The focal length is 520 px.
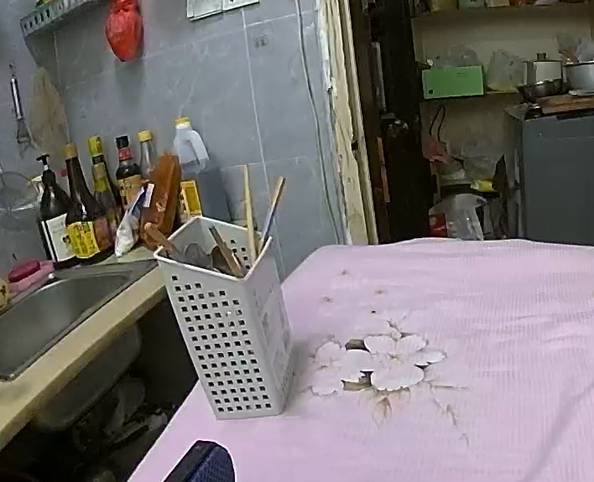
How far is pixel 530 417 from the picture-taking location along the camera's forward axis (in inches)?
14.51

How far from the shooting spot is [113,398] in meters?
1.08

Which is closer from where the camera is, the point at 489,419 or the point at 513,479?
the point at 513,479

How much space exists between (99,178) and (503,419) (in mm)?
1061

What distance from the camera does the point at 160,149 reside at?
3.930 feet

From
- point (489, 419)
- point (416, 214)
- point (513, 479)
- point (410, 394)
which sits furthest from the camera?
point (416, 214)

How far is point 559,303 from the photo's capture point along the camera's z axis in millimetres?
530

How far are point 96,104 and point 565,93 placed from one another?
1.36 meters

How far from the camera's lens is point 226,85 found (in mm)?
1085

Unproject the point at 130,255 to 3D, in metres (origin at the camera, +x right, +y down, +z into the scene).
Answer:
(-0.370, 0.023, 1.097)

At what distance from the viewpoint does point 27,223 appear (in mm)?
1146

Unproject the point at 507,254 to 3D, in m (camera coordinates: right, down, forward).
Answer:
(0.287, 0.016, 0.668)

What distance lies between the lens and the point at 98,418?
3.427 ft

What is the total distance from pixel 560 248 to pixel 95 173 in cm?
100.9

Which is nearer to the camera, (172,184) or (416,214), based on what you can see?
(172,184)

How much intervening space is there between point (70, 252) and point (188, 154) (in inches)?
14.10

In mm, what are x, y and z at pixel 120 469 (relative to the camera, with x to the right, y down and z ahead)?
(-398, 451, 966)

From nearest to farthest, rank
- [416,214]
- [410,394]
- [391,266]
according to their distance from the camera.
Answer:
[410,394] < [391,266] < [416,214]

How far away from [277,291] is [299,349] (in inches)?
3.80

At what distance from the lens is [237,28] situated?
103.6cm

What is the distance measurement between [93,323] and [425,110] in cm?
184.3

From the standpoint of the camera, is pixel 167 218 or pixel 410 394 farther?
pixel 167 218

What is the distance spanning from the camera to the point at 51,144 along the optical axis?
48.26 inches
